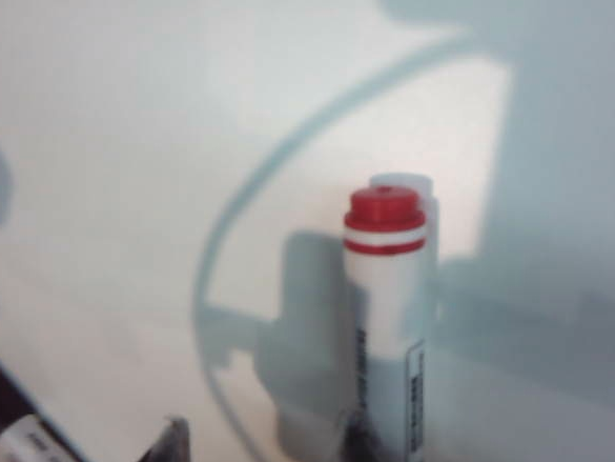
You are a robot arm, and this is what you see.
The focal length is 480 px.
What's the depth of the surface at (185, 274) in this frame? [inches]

about 4.9 inches

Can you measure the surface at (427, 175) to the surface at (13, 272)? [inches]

about 5.5 inches

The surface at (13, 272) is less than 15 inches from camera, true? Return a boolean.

true

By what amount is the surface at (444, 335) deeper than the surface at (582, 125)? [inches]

about 0.8 inches

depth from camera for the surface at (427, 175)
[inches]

about 3.6 inches

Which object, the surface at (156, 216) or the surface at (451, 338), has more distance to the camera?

the surface at (156, 216)

